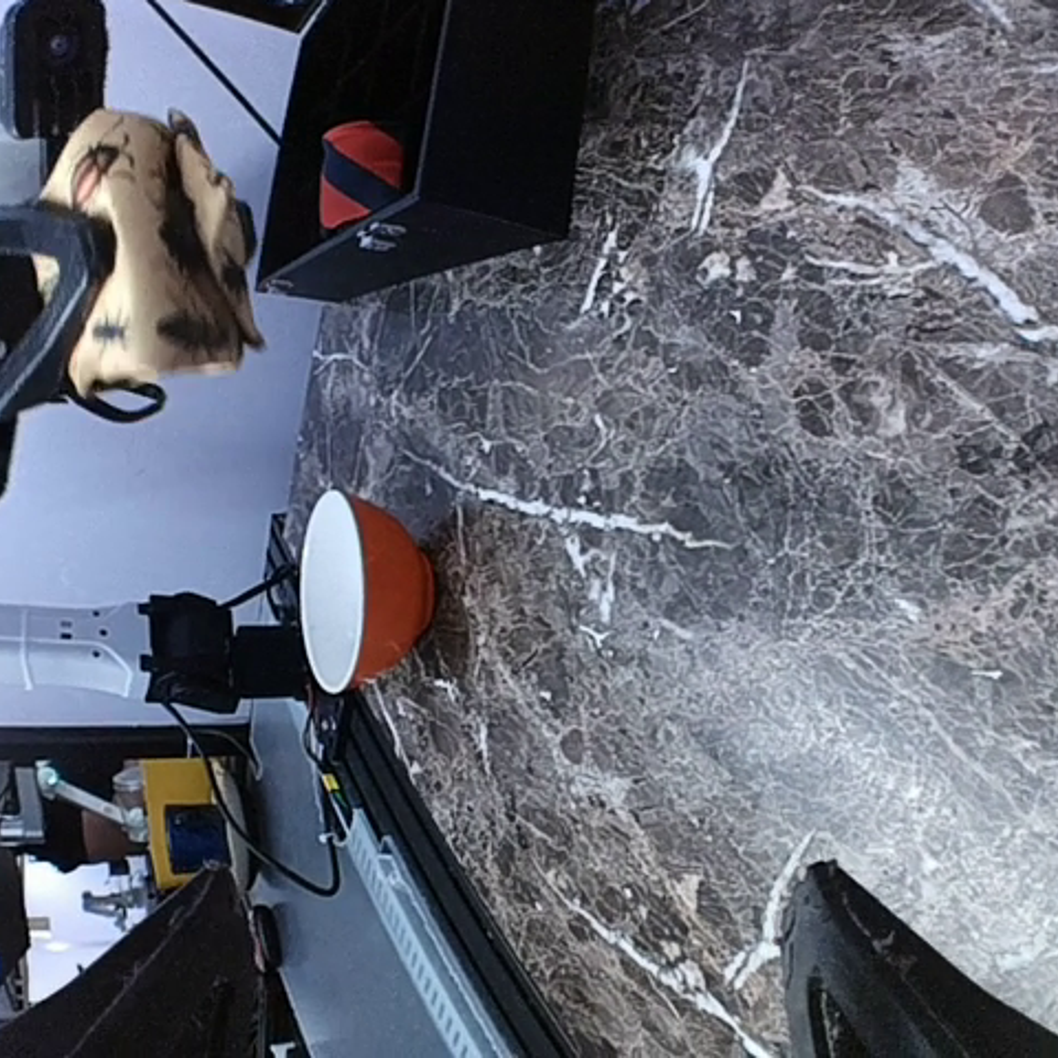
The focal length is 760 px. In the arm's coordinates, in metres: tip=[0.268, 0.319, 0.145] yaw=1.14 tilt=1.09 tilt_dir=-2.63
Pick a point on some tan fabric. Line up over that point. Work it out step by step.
Tan fabric: pixel (170, 314)
Spot straight below the gripper: (963, 758)
Gap right in the picture ≈ -0.086 m
Gap up in the picture ≈ 0.107 m
Picture right, in the arm's axes = (cos(yaw), sin(yaw)) = (cos(1.14), sin(1.14)) = (0.418, 0.909)
Picture up, in the arm's axes = (-sin(yaw), cos(yaw)) = (-0.909, 0.418)
Move = gap right × picture right + gap up × picture up = -0.086 × (0.418, 0.909) + 0.107 × (-0.909, 0.418) = (-0.133, -0.033) m
Target = tip + move = (0.268, 0.319) + (-0.133, -0.033) = (0.135, 0.286) m
Length of the move = √((-0.133)² + (-0.033)²) = 0.137 m
Lined up before the move (within 0.02 m)? 0.137 ≥ 0.02, so no
